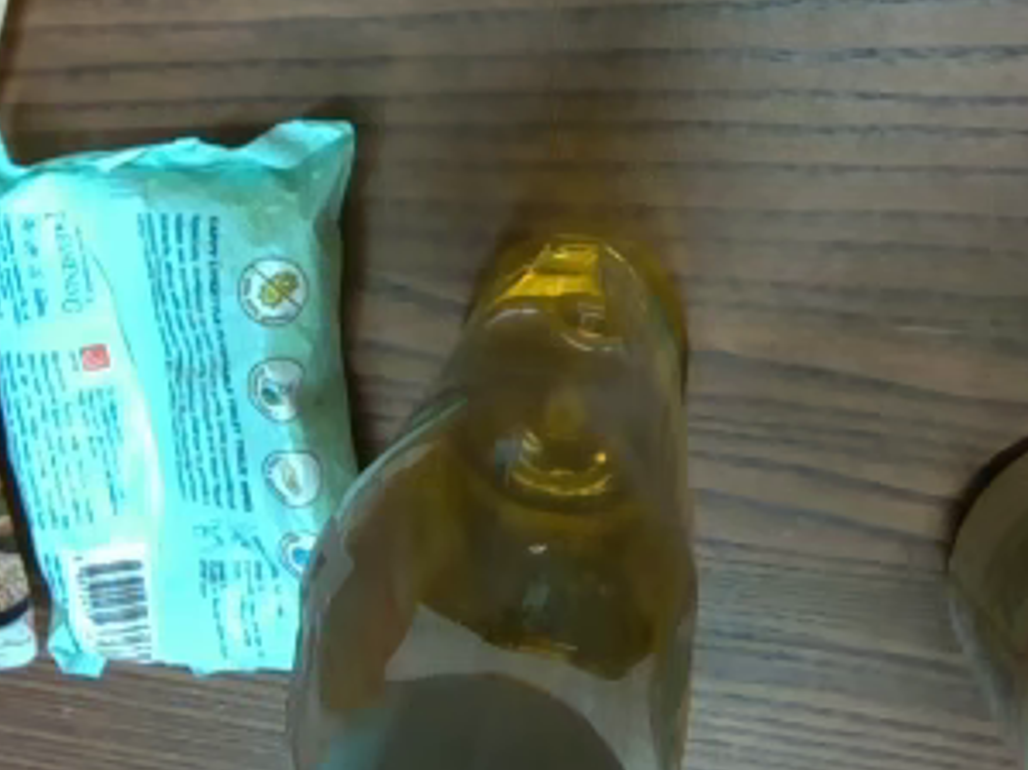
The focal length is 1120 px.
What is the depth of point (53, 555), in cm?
23.5
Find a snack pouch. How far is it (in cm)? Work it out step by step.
Location: (156, 249)
Endpoints: (0, 398), (344, 394)
Span in the image = sqrt((344 - 0)^2 + (398 - 394)^2) = 344 px
Physical span: about 7.0 cm
Depth = focal length * physical span / span in the image = 1120 * 7.0 / 344 = 22.8 cm
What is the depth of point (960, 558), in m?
0.227
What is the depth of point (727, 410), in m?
0.234
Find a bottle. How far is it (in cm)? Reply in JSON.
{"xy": [500, 575], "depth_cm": 10.5}
